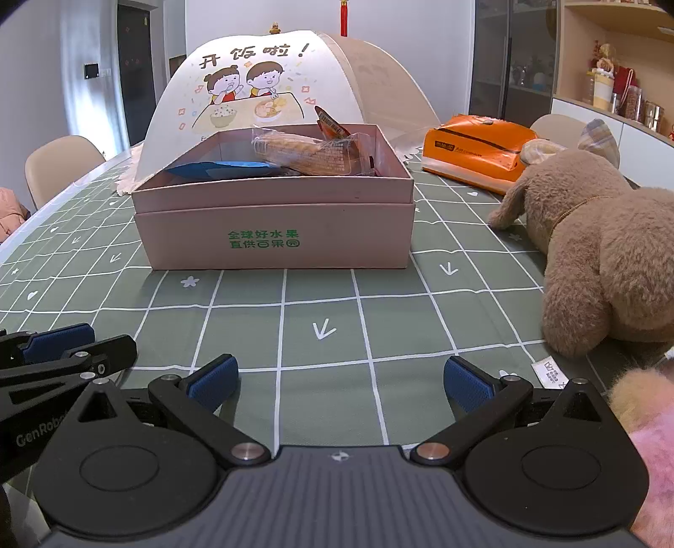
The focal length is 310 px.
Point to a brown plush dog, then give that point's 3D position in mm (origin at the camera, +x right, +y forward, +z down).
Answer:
[590,236], at (150, 141, -29)

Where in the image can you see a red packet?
(331, 122)

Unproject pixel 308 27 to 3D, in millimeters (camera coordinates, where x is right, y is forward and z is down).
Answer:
(-184, 1418, -1549)

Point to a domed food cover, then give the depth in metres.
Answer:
[261, 80], 0.388 metres

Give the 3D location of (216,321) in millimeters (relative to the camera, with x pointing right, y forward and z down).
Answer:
(-77, 184, 23)

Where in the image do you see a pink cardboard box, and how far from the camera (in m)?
(274, 236), 0.207 m

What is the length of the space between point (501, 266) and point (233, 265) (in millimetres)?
209

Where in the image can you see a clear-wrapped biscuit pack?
(312,154)

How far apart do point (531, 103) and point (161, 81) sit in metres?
4.153

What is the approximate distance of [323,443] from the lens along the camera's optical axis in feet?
0.413

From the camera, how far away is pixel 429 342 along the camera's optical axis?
0.171m

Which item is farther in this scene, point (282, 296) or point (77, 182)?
point (77, 182)

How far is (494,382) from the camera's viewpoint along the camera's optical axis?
0.311 feet

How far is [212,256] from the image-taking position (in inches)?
8.51

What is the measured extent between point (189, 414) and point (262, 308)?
0.131m

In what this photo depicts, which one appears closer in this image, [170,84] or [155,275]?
[155,275]

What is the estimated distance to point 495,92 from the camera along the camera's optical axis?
1.412m

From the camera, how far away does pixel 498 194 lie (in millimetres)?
354

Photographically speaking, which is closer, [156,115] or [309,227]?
[309,227]

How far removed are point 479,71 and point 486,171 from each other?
182.3cm

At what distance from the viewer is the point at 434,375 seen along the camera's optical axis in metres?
0.153

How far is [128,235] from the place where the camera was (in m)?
0.280

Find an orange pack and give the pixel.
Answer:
(476, 146)
